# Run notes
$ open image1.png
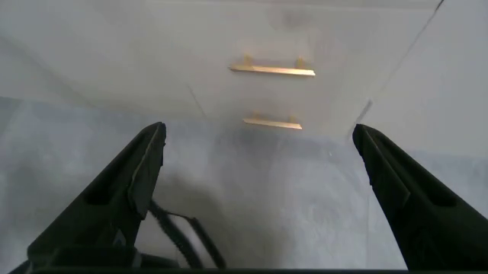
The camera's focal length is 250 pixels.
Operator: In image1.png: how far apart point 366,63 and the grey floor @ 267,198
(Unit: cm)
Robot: 49.3
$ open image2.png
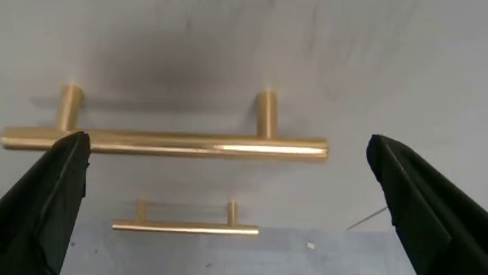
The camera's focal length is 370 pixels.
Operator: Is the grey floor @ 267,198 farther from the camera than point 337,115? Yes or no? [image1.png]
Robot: yes
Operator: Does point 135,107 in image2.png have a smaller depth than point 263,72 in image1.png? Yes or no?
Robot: yes
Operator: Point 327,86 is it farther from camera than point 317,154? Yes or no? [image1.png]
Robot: no
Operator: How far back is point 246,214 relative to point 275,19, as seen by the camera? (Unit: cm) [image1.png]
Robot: 40.7
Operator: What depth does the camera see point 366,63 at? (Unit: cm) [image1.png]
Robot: 40.5
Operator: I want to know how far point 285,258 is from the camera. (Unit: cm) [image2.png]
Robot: 57.2
